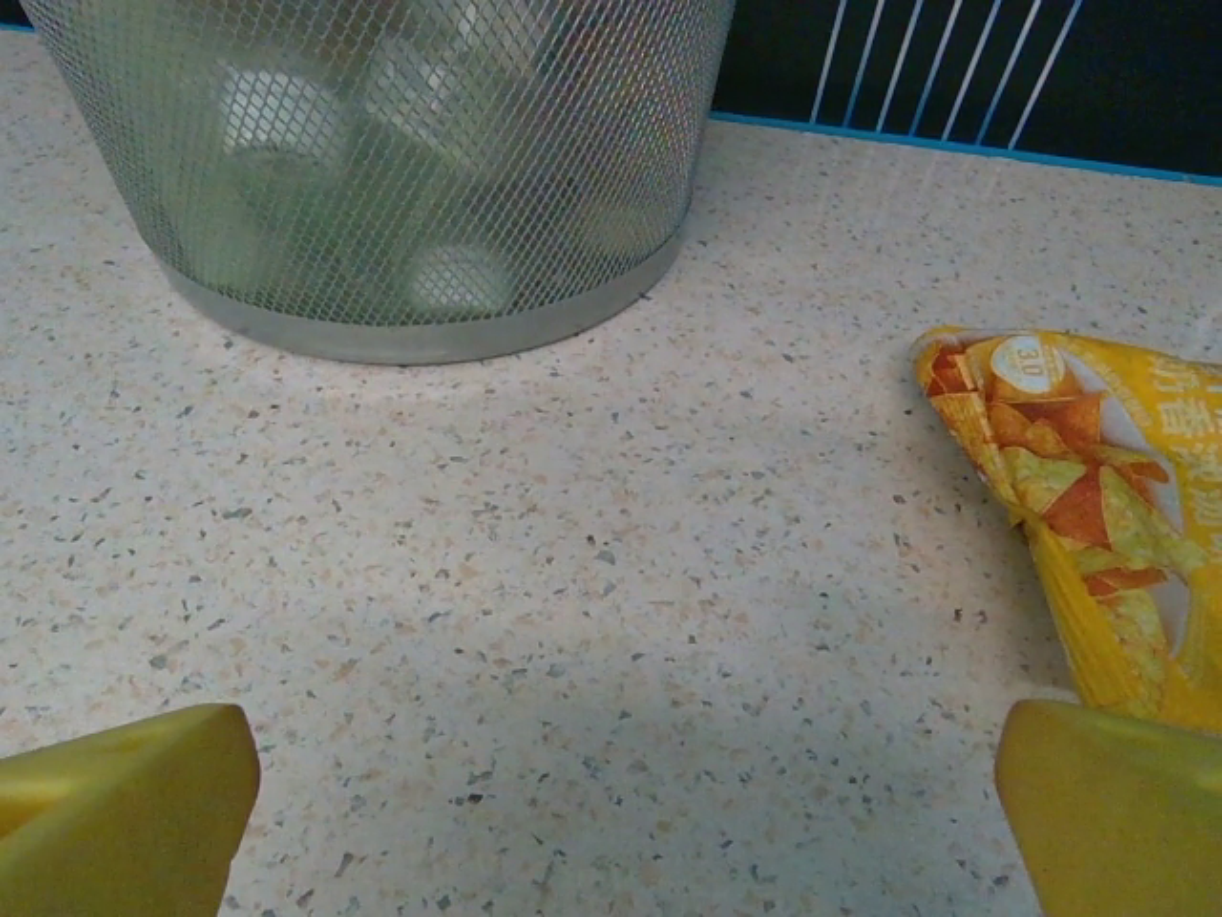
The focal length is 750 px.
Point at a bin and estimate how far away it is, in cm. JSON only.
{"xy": [382, 213], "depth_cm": 19.7}
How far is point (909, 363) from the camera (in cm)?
26.5
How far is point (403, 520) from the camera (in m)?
0.205
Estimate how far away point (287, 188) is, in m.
0.191
